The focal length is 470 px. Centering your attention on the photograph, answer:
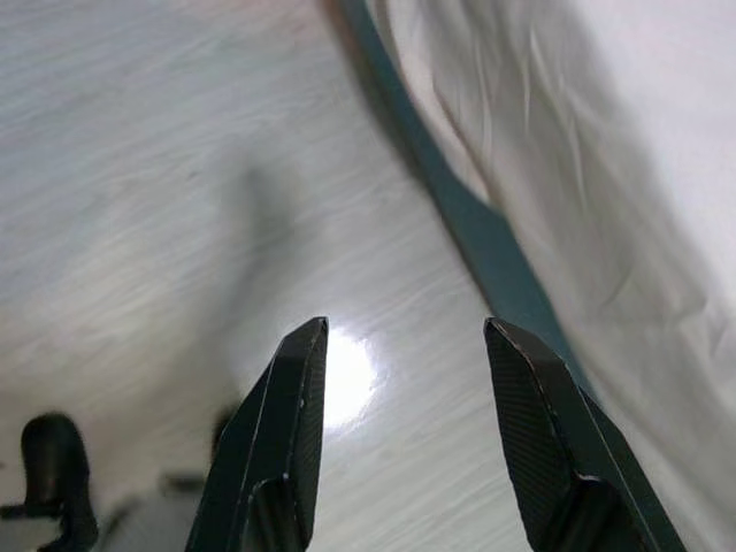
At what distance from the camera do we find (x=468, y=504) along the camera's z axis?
674mm

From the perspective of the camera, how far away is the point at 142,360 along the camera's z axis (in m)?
0.64

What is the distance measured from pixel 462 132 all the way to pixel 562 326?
0.20 metres

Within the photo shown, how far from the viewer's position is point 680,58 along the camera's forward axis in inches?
13.25

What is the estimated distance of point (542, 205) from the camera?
0.39m

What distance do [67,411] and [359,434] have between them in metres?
0.39

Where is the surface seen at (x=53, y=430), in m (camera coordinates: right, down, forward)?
(-0.425, 0.220, 0.630)

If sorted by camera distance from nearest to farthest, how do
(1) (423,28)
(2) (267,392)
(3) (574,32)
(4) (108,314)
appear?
(2) (267,392), (3) (574,32), (1) (423,28), (4) (108,314)

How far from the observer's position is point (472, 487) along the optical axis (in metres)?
0.68

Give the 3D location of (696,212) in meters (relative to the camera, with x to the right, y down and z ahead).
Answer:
(0.232, -0.040, 0.325)

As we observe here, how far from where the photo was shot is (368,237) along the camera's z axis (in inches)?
27.99

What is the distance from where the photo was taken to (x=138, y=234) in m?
0.66

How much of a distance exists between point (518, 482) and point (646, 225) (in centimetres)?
30.6

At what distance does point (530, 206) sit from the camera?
15.71 inches

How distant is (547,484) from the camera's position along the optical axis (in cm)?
7.5

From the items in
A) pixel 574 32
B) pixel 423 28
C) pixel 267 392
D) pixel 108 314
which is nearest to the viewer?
pixel 267 392

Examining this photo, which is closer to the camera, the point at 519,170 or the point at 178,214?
the point at 519,170

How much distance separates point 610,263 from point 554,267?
0.05 meters

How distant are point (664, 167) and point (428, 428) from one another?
1.579 feet

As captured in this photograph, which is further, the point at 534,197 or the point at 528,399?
the point at 534,197

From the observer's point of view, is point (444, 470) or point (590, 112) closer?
point (590, 112)

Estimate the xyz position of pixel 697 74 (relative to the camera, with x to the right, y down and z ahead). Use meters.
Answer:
(0.241, -0.142, 0.338)

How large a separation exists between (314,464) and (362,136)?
2.272 feet
